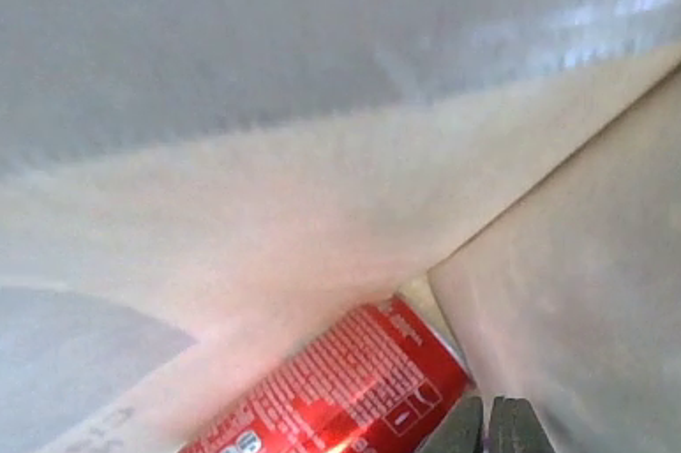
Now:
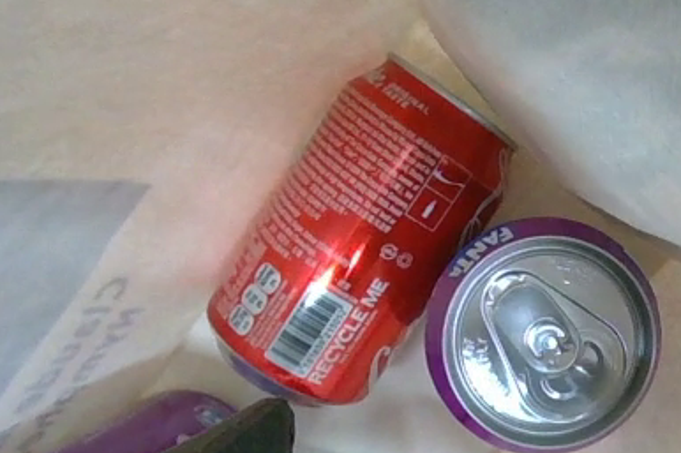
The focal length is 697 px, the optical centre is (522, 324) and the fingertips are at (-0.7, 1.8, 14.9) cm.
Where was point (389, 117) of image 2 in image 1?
[390, 340]
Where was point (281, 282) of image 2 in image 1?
[260, 450]
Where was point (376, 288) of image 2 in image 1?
out of view
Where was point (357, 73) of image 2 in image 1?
[367, 299]
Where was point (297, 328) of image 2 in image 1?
out of view
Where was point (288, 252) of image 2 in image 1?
[274, 426]
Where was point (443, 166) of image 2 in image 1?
[422, 387]
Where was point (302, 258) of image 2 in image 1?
[286, 433]
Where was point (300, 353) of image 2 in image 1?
out of view
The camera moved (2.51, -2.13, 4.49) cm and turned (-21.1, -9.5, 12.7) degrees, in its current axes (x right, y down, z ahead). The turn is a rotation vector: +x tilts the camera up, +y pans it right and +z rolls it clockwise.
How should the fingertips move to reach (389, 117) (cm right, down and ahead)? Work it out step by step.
In image 1: (390, 340)
Lens distortion: small
With the camera's turn undone = (390, 340) rotated by (21.1, 9.5, -12.7) degrees = (481, 95)
Shift in x = 481 - 389 = 92 px
Pixels from centre = 481 - 522 = -41 px
Depth = (focal length * move right - pixels from centre * move ahead) / shift = (697 * 2.51 - (-41) * 4.49) / 92 = (1749.47 - (-184.09)) / 92 = 1933.56 / 92 = 21.0 cm
Right of the camera = (x - centre x) * depth / focal length = (389 - 522) * 21.0 / 697 = -4.0 cm
Down from the camera = (y - centre y) * depth / focal length = (117 - 324) * 21.0 / 697 = -6.2 cm
Offset = (right, down, depth) - fingertips = (-4.0, -6.2, 21.0) - (-0.7, 1.8, 14.9) = (-3.3, -8.0, 6.1) cm
Is that point where the fingertips would close? no
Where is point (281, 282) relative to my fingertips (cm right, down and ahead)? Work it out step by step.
In image 1: (260, 450)
Lens distortion: small
With the camera's turn undone = (260, 450) rotated by (21.1, 9.5, -12.7) degrees = (391, 232)
Shift in x = 391 - 281 = 110 px
Pixels from centre = 391 - 522 = -131 px
Depth = (focal length * move right - pixels from centre * move ahead) / shift = (697 * 2.51 - (-131) * 4.49) / 110 = (1749.47 - (-588.19)) / 110 = 2337.66 / 110 = 21.3 cm
Right of the camera = (x - centre x) * depth / focal length = (281 - 522) * 21.3 / 697 = -7.4 cm
Down from the camera = (y - centre y) * depth / focal length = (282 - 324) * 21.3 / 697 = -1.3 cm
Offset = (right, down, depth) - fingertips = (-7.4, -1.3, 21.3) - (-0.7, 1.8, 14.9) = (-6.7, -3.1, 6.4) cm
Is that point where the fingertips would close? no
